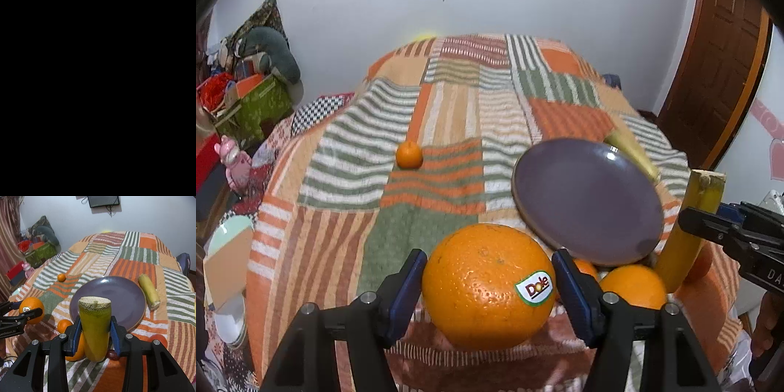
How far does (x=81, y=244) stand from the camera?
531 millimetres

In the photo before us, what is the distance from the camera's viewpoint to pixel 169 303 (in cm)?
20.6

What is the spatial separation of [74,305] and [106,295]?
93 mm

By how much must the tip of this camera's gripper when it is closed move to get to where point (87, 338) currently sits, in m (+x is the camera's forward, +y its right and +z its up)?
(-0.028, -0.009, -0.013)

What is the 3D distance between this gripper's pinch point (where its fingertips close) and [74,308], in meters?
0.124

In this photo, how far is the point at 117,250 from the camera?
466 millimetres

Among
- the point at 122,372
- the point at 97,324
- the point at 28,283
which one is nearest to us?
the point at 97,324

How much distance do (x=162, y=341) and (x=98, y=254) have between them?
46.2cm

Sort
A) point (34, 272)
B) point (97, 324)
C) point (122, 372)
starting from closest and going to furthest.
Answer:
point (97, 324) → point (122, 372) → point (34, 272)

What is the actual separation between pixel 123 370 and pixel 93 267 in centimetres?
36.3

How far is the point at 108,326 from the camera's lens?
102 millimetres

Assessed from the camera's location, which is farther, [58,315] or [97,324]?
[58,315]

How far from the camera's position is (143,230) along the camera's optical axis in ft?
3.159

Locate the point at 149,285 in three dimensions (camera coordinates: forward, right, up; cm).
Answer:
(23.0, 14.2, 2.4)

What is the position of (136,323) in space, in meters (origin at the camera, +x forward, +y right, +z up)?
(0.169, 0.077, -0.059)

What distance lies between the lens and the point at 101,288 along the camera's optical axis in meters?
0.282

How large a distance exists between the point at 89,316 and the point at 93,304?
0.046 feet

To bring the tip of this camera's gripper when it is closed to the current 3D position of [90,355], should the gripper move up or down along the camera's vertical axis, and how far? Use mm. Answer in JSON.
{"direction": "down", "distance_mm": 45}

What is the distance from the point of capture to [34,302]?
0.169m

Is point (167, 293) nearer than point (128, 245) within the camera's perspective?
Yes

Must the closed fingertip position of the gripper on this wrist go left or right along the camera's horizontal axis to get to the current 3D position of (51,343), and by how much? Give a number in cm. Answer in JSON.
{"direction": "left", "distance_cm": 3.4}

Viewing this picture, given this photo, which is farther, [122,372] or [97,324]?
[122,372]

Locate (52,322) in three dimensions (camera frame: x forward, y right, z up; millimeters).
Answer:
(221, -123, -77)

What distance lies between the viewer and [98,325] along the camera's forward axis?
93mm

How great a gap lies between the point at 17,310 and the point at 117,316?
1.244ft

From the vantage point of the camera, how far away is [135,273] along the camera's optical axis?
1.014 feet

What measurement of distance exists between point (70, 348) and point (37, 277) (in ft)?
1.415
